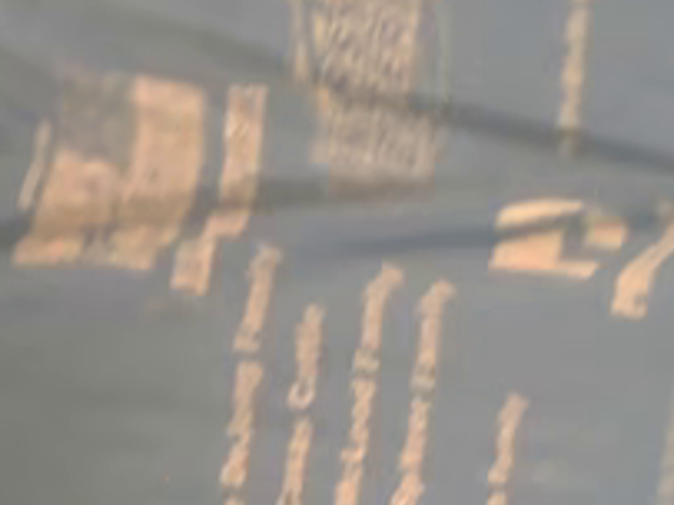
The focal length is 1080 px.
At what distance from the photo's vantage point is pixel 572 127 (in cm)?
41.4

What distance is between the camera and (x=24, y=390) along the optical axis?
13.71 inches

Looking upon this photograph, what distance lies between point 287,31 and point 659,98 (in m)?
0.14

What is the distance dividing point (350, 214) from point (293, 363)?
0.181ft

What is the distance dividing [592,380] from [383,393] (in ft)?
0.25

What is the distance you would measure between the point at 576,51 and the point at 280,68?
0.11 meters

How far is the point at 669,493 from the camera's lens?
41.9cm

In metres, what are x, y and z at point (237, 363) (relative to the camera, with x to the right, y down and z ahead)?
(-0.035, 0.038, 0.372)

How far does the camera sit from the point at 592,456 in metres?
0.41

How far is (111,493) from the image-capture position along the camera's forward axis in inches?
14.00

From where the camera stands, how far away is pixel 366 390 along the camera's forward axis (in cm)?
38.6

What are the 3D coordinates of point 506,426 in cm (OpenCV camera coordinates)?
(5.7, 6.2, 40.1)

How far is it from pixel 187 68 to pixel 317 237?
0.07 m

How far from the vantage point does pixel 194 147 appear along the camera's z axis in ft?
1.22

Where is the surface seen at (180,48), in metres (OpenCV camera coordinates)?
(-0.054, -0.069, 0.372)

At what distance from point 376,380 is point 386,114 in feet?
0.30

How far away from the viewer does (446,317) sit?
0.40m

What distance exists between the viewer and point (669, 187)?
0.42m
